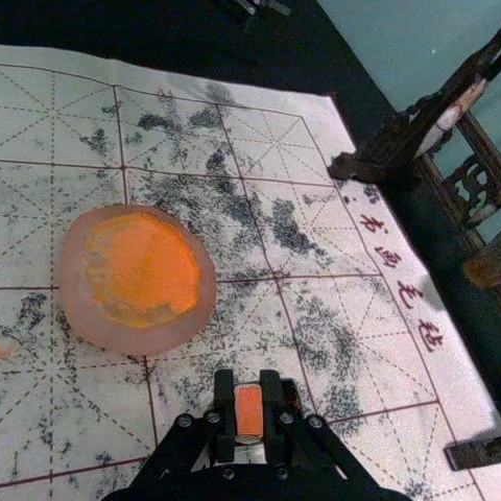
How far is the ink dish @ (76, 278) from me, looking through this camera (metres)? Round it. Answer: 0.24 m.
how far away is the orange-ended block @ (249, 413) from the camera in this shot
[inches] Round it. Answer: 6 in.
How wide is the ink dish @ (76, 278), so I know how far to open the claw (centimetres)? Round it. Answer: 10 cm.
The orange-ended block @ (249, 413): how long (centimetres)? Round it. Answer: 2 cm.
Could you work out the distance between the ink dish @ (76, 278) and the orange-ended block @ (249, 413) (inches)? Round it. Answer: 5 in.
